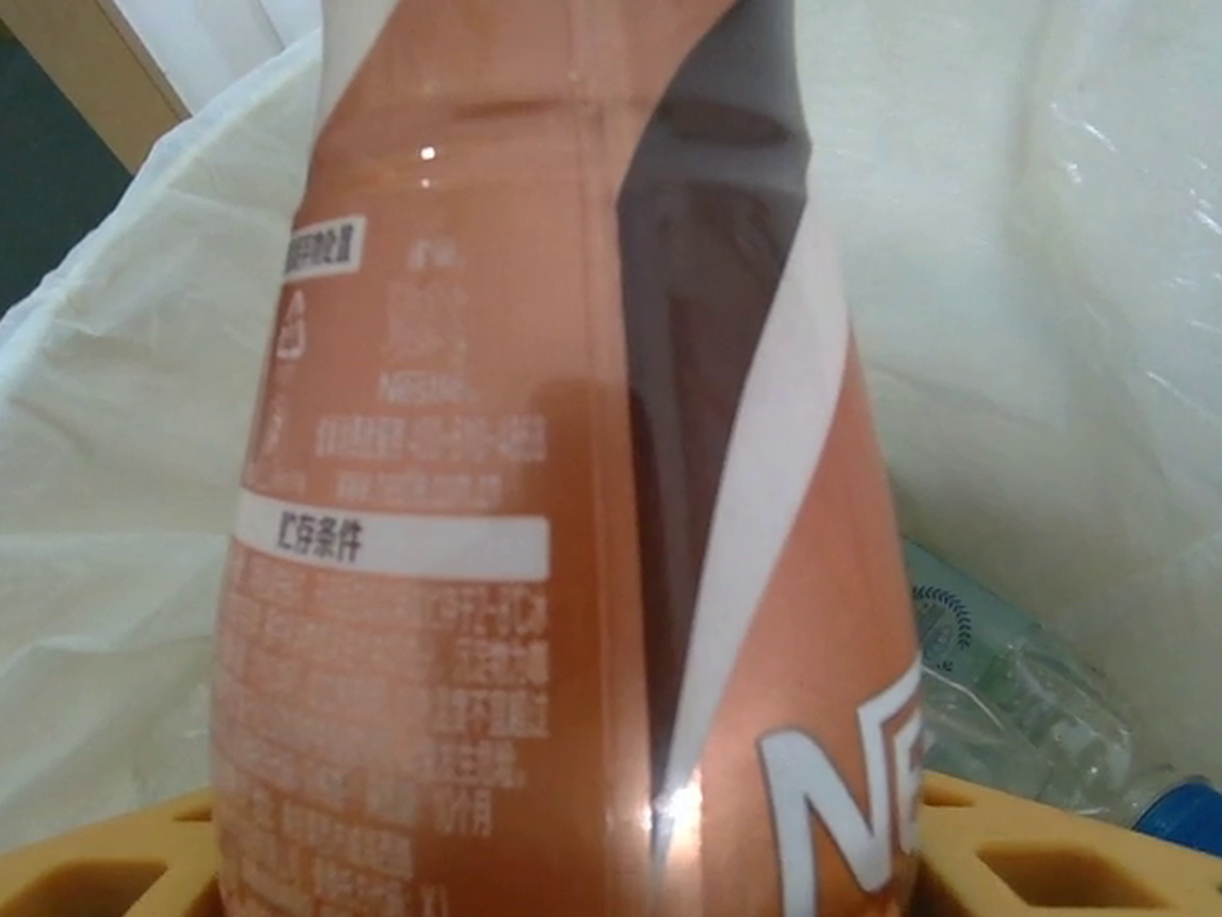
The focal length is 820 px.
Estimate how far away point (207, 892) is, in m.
0.07
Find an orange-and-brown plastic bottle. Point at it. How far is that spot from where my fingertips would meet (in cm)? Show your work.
Where the fingertips would meet: at (566, 798), depth ≈ 9.4 cm
Orange-and-brown plastic bottle: at (507, 528), depth ≈ 5.3 cm
Forward = object depth - fingertip depth = 5.3 - 9.4 = -4.1 cm
Right of the fingertips ≈ -0.4 cm
Down from the fingertips ≈ -3.2 cm
Distance = sqrt(forward^2 + right^2 + down^2) = sqrt((-4.1)^2 + (-0.4)^2 + (-3.2)^2) = 5.2 cm
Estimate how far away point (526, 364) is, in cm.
5.5
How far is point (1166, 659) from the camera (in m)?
0.22
